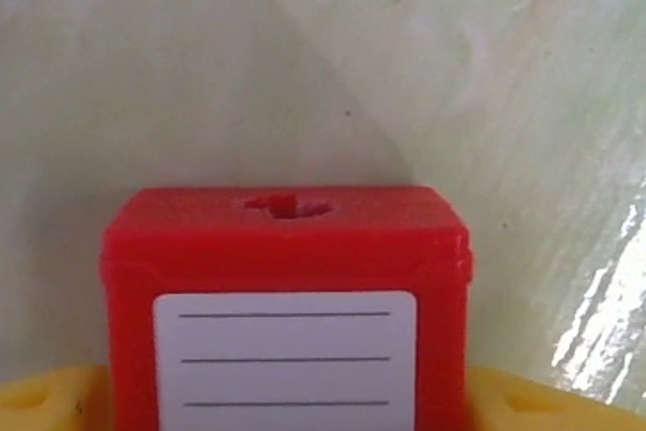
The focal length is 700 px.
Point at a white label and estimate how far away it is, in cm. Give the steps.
Pixel: (285, 387)
Endpoints: (160, 423), (413, 421)
Size in the image = sqrt((413 - 160)**2 + (423 - 421)**2) = 253 px
Physical size ~ 2.7 cm
Distance = focal length * physical size / size in the image = 700 * 2.7 / 253 = 7.5 cm
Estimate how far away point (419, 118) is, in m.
0.09
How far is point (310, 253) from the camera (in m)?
0.07
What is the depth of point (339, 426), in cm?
7.4
